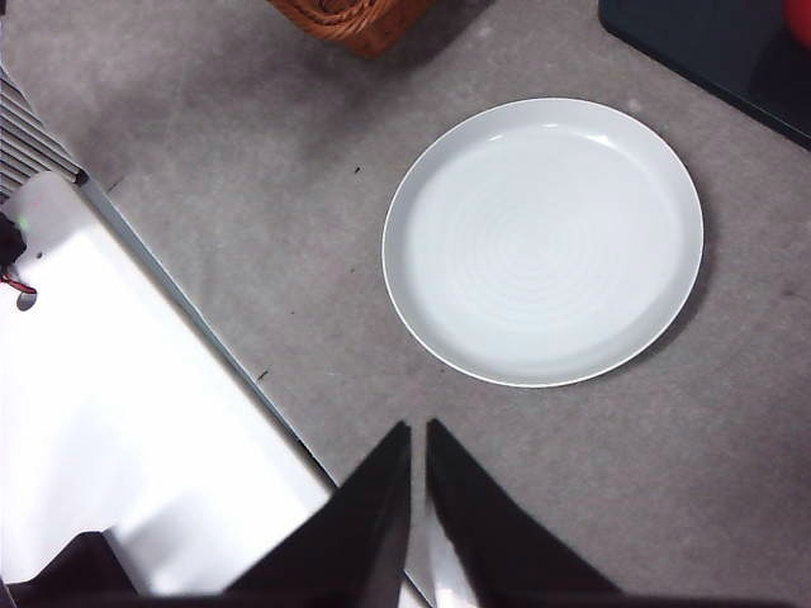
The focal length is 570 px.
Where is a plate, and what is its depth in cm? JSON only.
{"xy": [431, 166], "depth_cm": 37.9}
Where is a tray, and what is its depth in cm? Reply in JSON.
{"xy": [710, 51], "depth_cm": 35.8}
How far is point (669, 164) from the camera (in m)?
0.33
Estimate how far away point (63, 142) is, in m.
0.50
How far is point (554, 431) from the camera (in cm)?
31.7
